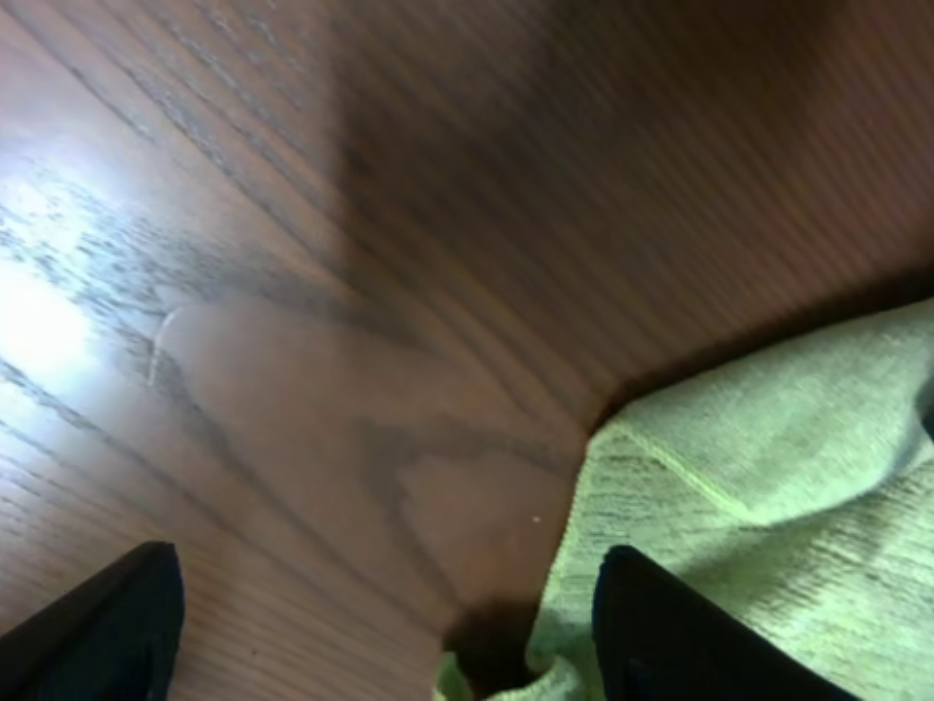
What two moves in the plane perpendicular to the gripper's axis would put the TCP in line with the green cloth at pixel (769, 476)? right: 5.3 inches, then down: 2.5 inches
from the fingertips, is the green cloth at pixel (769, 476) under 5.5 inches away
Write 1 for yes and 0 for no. 0
